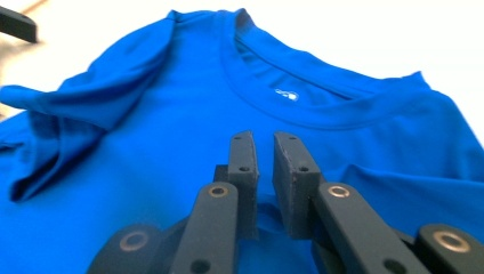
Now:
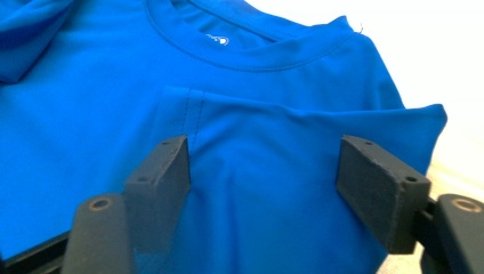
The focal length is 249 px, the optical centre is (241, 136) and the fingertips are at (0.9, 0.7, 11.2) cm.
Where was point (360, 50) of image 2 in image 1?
[439, 110]
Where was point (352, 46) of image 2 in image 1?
[429, 105]
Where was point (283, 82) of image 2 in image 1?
[354, 141]
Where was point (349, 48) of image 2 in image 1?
[427, 107]
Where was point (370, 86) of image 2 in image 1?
[453, 150]
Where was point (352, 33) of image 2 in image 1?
[428, 91]
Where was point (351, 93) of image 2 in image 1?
[429, 157]
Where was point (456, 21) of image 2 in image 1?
out of view
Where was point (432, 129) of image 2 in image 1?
out of view
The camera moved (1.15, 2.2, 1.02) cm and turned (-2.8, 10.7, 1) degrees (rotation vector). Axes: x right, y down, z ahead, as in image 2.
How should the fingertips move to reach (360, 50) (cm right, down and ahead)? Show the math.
In image 1: (439, 110)
Lens distortion: small
Corrected for the turn = (439, 110) rotated by (2.8, -10.7, -1) degrees = (373, 99)
Shift in y = 99 - 50 = 49 px
Pixels from centre = 99 - 136 = -37 px
Depth = (focal length * move down - pixels from centre * move ahead) / shift = (249 * 2.2 - (-37) * 1.02) / 49 = (547.8 - (-37.74)) / 49 = 585.54 / 49 = 11.9 cm
Right of the camera = (x - centre x) * depth / focal length = (360 - 241) * 11.9 / 249 = 5.7 cm
Down from the camera = (y - centre y) * depth / focal length = (50 - 136) * 11.9 / 249 = -4.1 cm
Offset = (right, down, depth) - fingertips = (5.7, -4.1, 11.9) - (0.9, 0.7, 11.2) = (4.8, -4.8, 0.7) cm
Is that point where the fingertips would close? no
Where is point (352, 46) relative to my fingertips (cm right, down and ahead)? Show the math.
In image 1: (429, 105)
Lens distortion: small
Corrected for the turn = (429, 105) rotated by (2.8, -10.7, -1) degrees = (365, 94)
Shift in y = 94 - 46 = 48 px
Pixels from centre = 94 - 136 = -42 px
Depth = (focal length * move down - pixels from centre * move ahead) / shift = (249 * 2.2 - (-42) * 1.02) / 48 = (547.8 - (-42.84)) / 48 = 590.64 / 48 = 12.3 cm
Right of the camera = (x - centre x) * depth / focal length = (352 - 241) * 12.3 / 249 = 5.5 cm
Down from the camera = (y - centre y) * depth / focal length = (46 - 136) * 12.3 / 249 = -4.4 cm
Offset = (right, down, depth) - fingertips = (5.5, -4.4, 12.3) - (0.9, 0.7, 11.2) = (4.6, -5.1, 1.1) cm
Is that point where the fingertips would close? no
